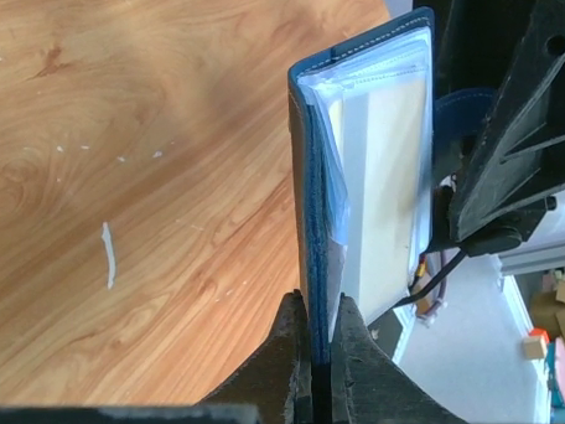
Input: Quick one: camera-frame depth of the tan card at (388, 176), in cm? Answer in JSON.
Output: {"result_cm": 18}
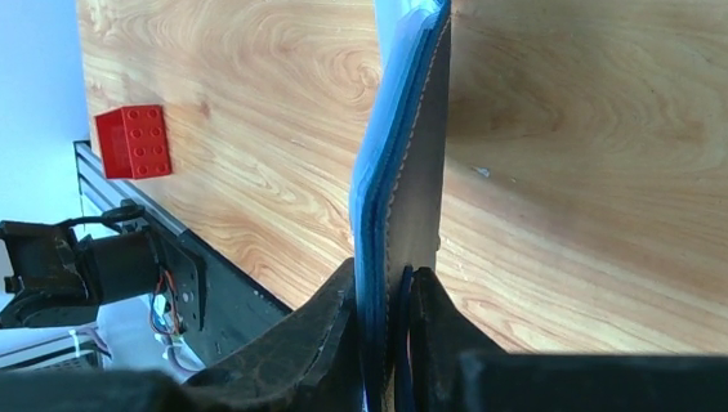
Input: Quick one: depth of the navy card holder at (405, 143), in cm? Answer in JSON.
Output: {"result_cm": 10}
